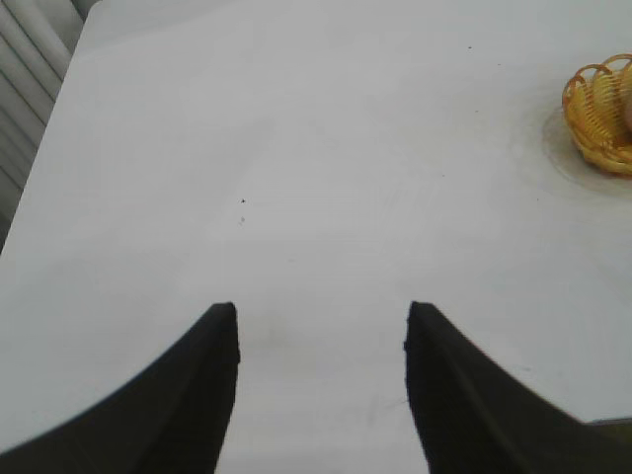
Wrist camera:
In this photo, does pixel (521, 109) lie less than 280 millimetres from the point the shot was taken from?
no

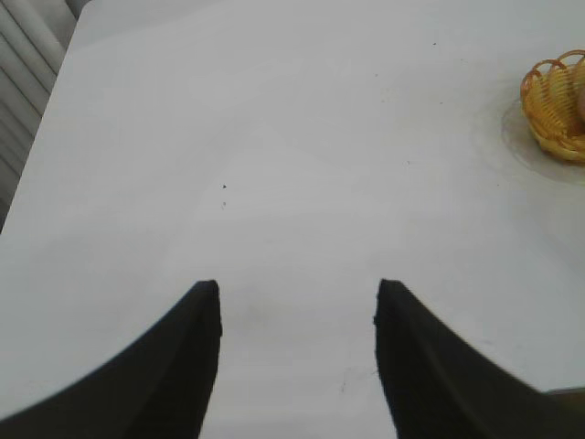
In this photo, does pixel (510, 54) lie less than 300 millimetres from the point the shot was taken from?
no

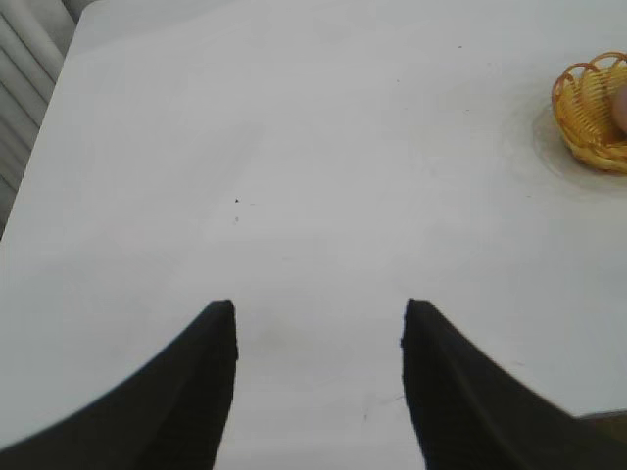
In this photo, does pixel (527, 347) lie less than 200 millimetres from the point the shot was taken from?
no

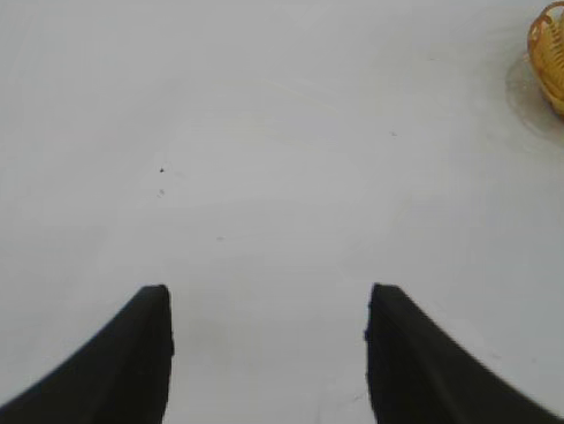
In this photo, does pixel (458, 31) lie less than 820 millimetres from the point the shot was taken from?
yes

